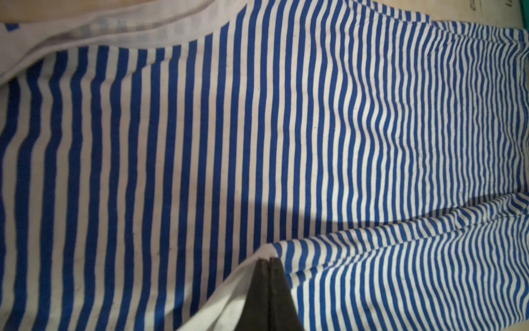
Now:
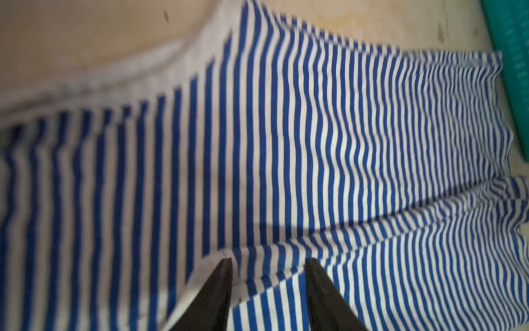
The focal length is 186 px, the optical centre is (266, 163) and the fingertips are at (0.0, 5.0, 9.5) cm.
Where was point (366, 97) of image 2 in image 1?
[391, 64]
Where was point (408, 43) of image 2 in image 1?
[438, 11]
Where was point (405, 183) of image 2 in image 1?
[424, 154]
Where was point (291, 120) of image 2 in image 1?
[316, 79]
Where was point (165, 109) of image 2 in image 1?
[196, 56]
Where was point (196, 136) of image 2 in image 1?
[225, 87]
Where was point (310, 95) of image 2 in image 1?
[336, 56]
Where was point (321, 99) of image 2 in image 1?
[346, 62]
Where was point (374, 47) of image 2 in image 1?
[402, 13]
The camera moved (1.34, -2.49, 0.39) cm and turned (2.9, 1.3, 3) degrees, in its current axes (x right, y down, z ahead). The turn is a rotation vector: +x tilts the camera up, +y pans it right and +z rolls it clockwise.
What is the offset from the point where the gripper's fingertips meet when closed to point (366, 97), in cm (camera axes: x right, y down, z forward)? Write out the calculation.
In image 1: (391, 64)
Lens distortion: small, but non-square pixels can throw off triangulation
Estimated depth ~ 17.4 cm
Right of the camera ~ 9.4 cm
Down from the camera ~ -5.9 cm
Offset = (right, down, depth) - fingertips = (9.4, -5.9, 17.4) - (0.0, 5.0, 9.5) = (9.4, -10.9, 7.9) cm
Between the fingers? no
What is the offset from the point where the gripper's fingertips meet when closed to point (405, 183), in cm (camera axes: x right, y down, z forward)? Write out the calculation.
In image 1: (424, 154)
Lens distortion: small
Without the rotation = (424, 154) rotated by (-2.9, -1.3, -3) degrees = (416, 156)
Shift in y = 156 - 183 = -27 px
Pixels from centre = 156 - 163 = -7 px
Depth = (focal length * move down - pixels from centre * move ahead) / shift = (186 * (-2.49) - (-7) * 0.39) / (-27) = (-463.14 - (-2.73)) / (-27) = -460.41 / (-27) = 17.1 cm
Right of the camera ~ 12.9 cm
Down from the camera ~ 1.7 cm
Offset = (right, down, depth) - fingertips = (12.9, 1.7, 17.1) - (0.0, 5.0, 9.5) = (12.9, -3.3, 7.6) cm
Between the fingers? no
